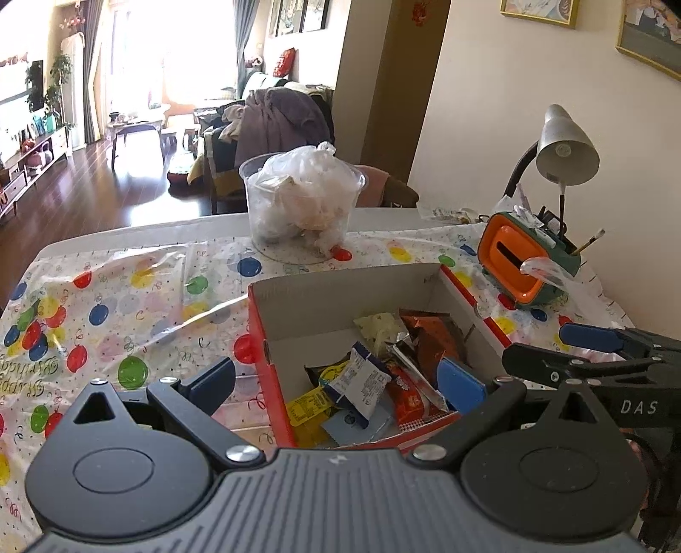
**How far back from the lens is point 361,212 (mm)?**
788 mm.

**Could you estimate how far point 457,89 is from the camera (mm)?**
999 mm.

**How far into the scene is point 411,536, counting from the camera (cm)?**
3.8 cm.

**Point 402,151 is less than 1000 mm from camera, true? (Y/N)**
N.

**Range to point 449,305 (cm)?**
44.9 cm.

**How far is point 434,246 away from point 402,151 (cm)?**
204.0 cm.

